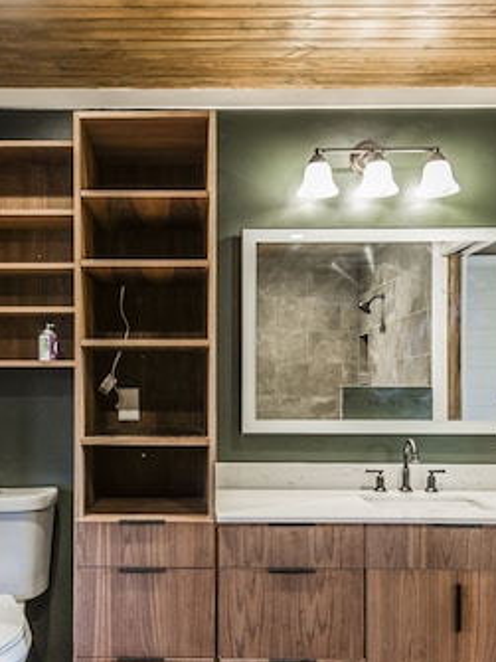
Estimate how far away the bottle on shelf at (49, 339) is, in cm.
245.9
